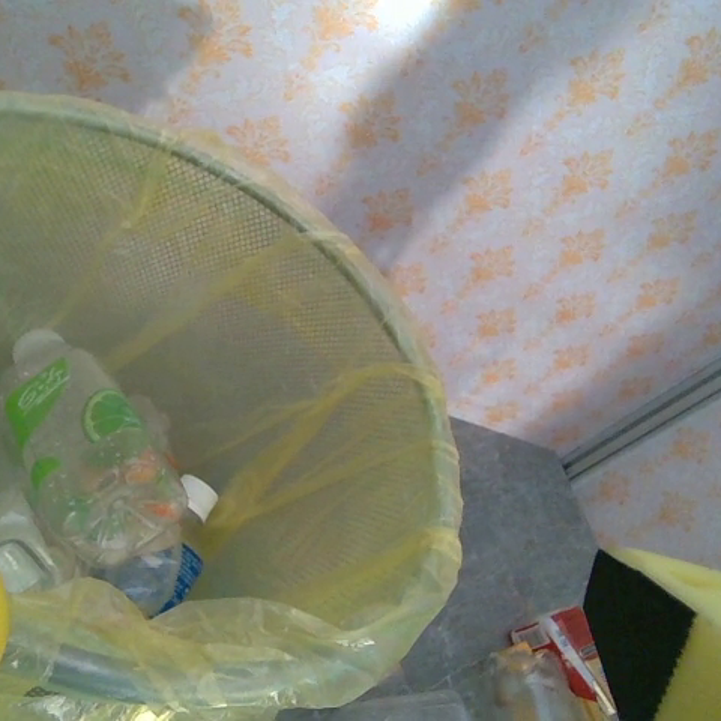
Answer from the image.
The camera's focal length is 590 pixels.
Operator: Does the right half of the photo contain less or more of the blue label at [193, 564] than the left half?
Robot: less
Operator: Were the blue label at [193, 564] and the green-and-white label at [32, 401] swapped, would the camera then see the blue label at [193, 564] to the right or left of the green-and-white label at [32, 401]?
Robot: left
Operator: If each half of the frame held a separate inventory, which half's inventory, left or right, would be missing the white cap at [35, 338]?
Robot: right
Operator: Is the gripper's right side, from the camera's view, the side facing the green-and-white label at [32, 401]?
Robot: no
